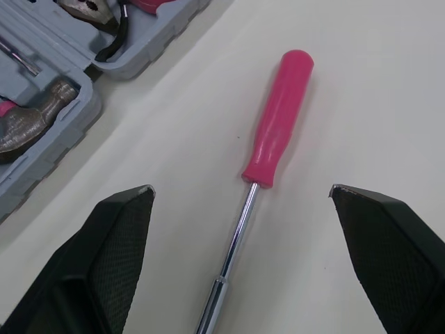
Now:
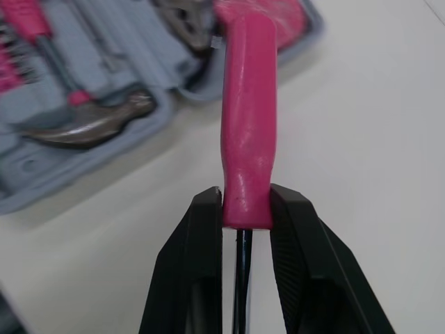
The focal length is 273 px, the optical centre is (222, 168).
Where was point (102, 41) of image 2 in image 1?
[15, 49]
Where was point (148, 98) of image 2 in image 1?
[70, 84]
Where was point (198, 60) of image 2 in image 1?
[110, 32]
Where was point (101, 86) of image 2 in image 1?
[24, 90]
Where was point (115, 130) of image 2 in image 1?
[45, 125]
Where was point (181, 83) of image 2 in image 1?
[97, 57]
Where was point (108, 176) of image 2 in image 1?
[59, 173]
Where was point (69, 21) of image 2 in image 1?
out of view
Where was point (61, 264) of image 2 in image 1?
[37, 269]
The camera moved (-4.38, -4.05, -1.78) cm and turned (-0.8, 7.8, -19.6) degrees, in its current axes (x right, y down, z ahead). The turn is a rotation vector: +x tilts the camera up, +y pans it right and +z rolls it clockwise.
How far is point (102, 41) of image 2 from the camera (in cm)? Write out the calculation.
Match in image 1: (15, 49)
Lens distortion: small
Corrected for the turn = (15, 49) rotated by (0.8, -7.8, 19.6) degrees = (10, -46)
Parallax in x = 10 − 102 = -92 px
Pixels from centre = 10 − 222 = -212 px
Depth = (focal length × move right − pixels from centre × move ahead) / parallax = (273 × (-4.38) − (-212) × (-1.78)) / (-92) = (-1195.74 − 377.36) / (-92) = -1573.1 / (-92) = 17.1 cm
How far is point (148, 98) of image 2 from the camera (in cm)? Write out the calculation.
Match in image 1: (70, 84)
Lens distortion: small
Corrected for the turn = (70, 84) rotated by (0.8, -7.8, 19.6) degrees = (59, 16)
Parallax in x = 59 − 148 = -89 px
Pixels from centre = 59 − 222 = -163 px
Depth = (focal length × move right − pixels from centre × move ahead) / parallax = (273 × (-4.38) − (-163) × (-1.78)) / (-89) = (-1195.74 − 290.14) / (-89) = -1485.88 / (-89) = 16.7 cm
